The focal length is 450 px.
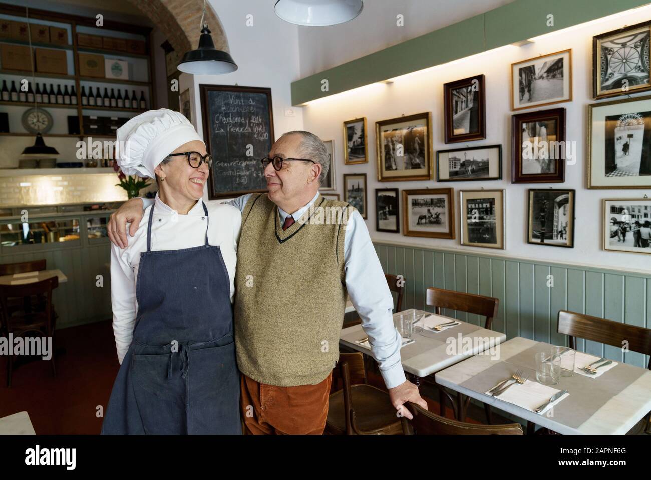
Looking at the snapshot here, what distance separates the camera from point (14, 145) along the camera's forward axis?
6.85 meters

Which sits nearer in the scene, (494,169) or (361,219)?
(361,219)

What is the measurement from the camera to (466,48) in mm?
3367

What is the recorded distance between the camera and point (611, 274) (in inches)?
112

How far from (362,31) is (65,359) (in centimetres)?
483

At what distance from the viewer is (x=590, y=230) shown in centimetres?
296

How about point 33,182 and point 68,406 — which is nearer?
point 68,406

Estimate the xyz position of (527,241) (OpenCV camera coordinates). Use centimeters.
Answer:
(148, 1, 332)

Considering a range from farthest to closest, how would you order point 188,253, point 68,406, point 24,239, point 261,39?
1. point 24,239
2. point 261,39
3. point 68,406
4. point 188,253

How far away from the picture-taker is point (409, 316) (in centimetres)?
323

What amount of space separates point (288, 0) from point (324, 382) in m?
1.74

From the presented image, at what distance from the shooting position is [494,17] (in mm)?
3160

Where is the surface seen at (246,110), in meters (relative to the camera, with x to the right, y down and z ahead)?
(-0.88, -1.43, 5.00)

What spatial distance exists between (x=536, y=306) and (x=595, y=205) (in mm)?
829

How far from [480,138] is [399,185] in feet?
3.37

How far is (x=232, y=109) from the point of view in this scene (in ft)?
16.1

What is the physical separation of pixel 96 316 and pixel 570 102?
647 centimetres

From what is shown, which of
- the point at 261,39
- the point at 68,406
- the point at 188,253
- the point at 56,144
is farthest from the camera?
the point at 56,144

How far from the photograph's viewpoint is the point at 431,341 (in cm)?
282

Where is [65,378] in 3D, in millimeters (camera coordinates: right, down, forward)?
(-2676, 1422, 4652)

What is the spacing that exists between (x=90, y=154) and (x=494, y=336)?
715 cm

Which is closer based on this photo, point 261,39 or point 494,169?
point 494,169

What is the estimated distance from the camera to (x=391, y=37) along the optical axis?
4223 mm
